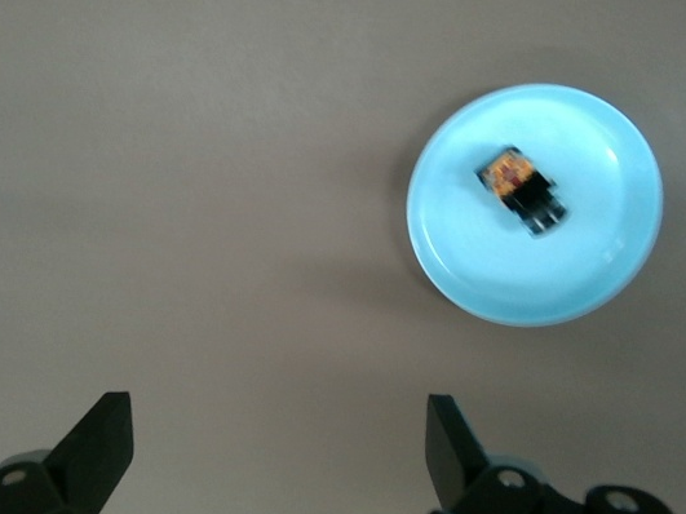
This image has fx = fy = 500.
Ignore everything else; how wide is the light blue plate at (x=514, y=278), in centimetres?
approximately 18.8 centimetres
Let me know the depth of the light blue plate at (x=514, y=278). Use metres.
approximately 0.410 metres
